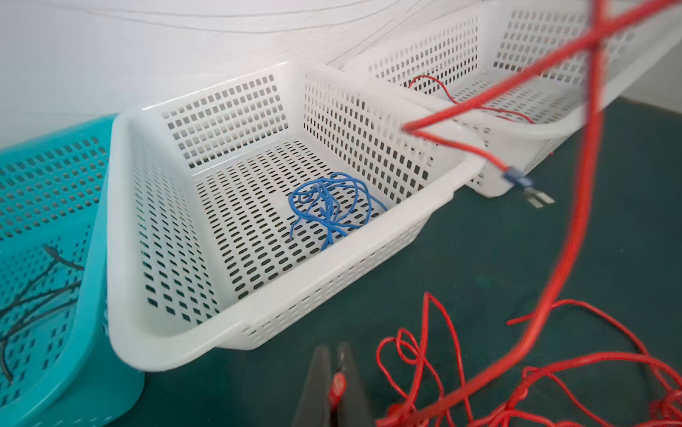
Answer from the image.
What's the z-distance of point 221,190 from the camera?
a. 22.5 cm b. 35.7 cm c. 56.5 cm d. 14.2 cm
b
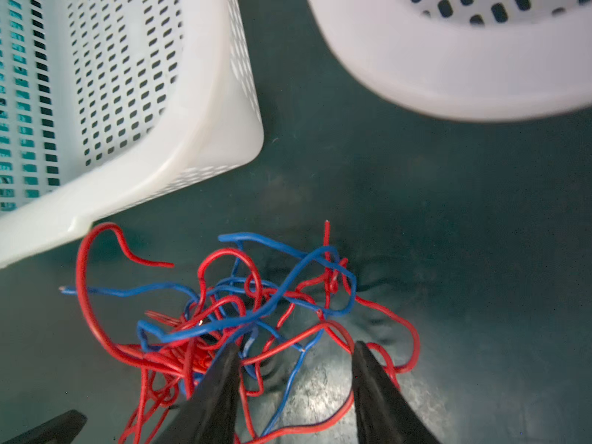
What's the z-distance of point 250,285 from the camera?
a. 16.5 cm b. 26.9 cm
a
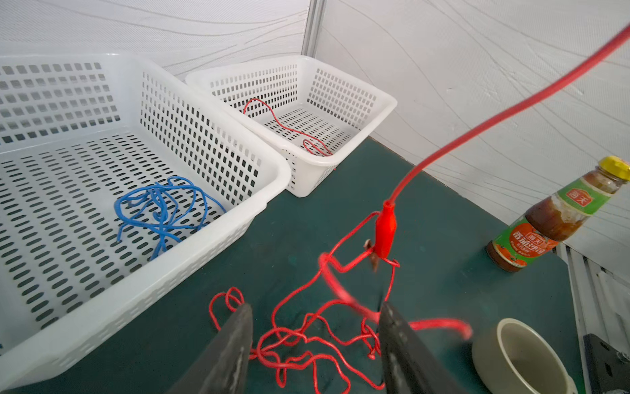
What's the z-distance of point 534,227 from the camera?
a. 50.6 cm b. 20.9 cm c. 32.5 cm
c
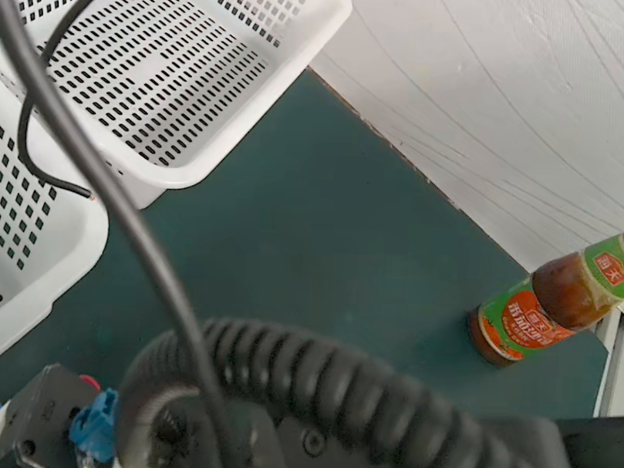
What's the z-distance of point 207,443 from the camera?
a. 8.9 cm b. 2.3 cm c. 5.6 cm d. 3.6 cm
a
